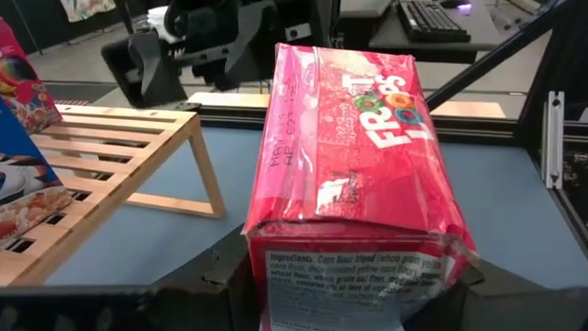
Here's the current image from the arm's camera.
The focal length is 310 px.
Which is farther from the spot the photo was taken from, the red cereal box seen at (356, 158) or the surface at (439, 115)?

the surface at (439, 115)

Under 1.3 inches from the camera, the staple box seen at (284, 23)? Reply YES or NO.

not in frame

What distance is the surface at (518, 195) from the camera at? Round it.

around 17 inches

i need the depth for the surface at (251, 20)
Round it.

around 9 inches

